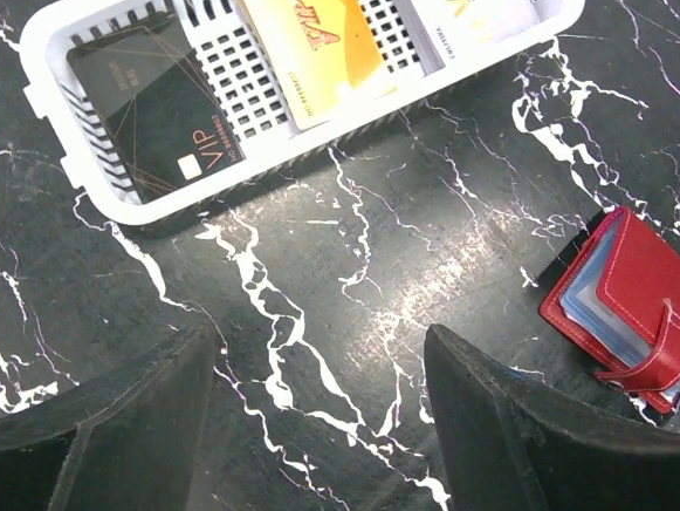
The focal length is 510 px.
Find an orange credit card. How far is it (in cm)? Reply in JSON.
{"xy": [307, 19], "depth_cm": 25.9}
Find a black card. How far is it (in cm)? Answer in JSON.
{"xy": [135, 68], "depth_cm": 25.0}
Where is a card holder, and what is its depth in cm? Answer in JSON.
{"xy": [631, 304], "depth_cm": 26.8}
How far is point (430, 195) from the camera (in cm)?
29.4
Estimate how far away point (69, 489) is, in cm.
6.5
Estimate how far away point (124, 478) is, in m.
0.083
